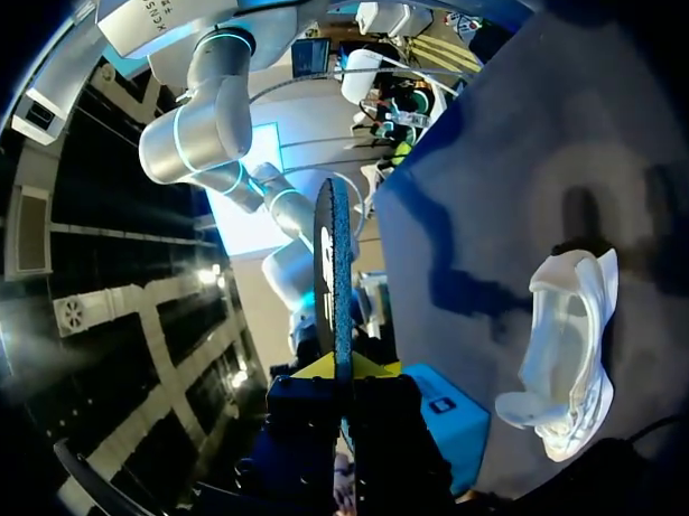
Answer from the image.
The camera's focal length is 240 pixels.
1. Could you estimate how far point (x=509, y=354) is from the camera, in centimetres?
It's 31.9 cm away.
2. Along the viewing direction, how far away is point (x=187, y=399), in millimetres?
Maybe 3654 mm.
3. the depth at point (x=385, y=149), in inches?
Roughly 82.6 in from the viewpoint.
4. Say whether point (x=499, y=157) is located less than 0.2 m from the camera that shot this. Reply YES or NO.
NO
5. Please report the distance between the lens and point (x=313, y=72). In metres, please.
Looks like 1.887 m.
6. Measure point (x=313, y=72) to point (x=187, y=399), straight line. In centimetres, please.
I'd say 614.8 cm.
